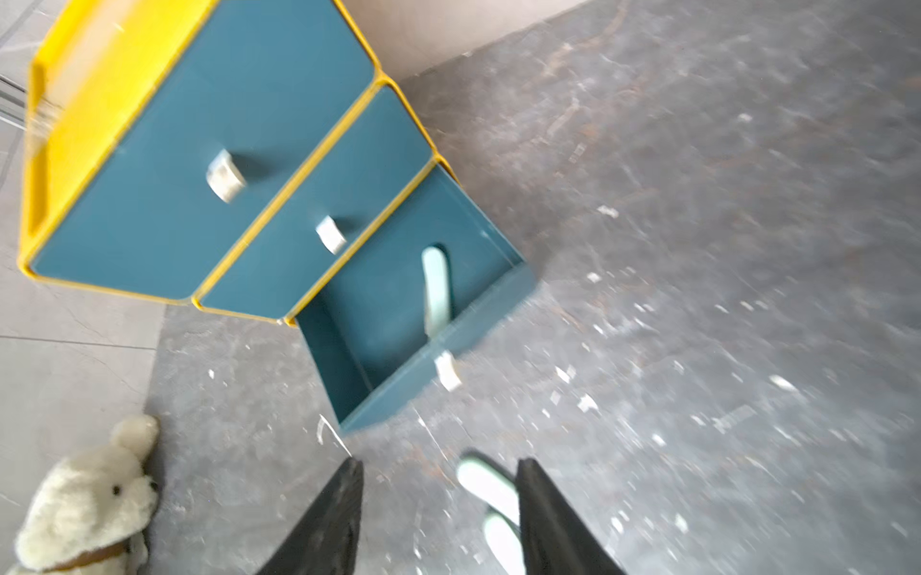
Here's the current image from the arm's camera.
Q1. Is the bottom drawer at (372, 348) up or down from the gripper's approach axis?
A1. Down

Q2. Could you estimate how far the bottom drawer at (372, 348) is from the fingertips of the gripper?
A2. Approx. 23.8 cm

